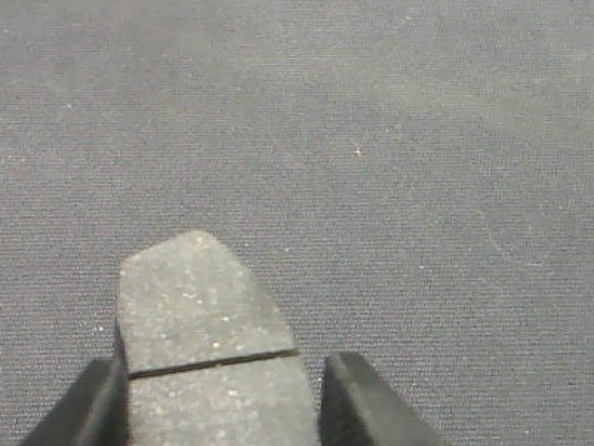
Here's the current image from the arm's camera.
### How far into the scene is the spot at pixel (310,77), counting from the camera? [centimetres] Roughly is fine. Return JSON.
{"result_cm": 43}

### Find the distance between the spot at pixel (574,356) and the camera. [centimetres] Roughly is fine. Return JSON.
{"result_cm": 34}

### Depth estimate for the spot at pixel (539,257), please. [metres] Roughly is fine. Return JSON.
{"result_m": 0.37}

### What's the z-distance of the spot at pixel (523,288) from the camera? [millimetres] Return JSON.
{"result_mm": 358}

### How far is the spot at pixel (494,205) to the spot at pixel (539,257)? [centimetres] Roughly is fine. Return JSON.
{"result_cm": 3}

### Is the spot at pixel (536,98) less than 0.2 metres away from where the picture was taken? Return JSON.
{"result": false}

